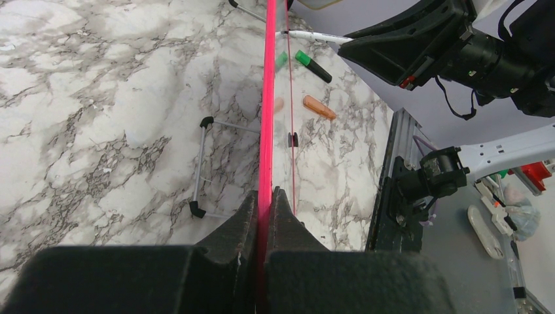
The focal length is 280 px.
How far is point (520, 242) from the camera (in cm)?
92.6
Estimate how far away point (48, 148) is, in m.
0.30
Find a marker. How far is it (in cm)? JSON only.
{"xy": [301, 57], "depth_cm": 64.8}
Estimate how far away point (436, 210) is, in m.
0.72
